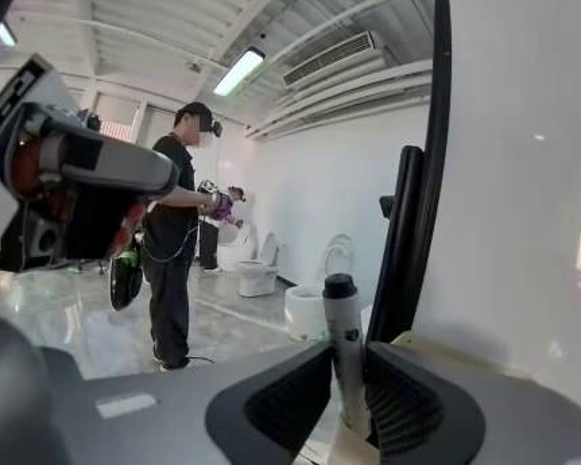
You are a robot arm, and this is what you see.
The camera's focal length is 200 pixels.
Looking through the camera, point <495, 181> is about 4.1 inches away.
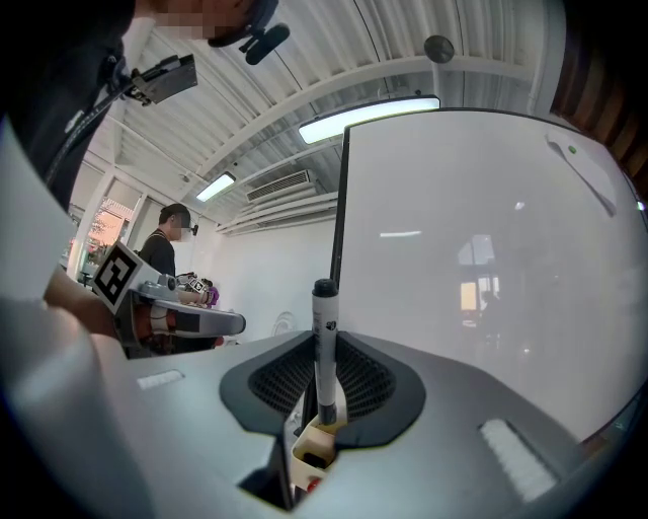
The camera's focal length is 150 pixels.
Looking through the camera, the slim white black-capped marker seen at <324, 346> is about 3.9 inches away.
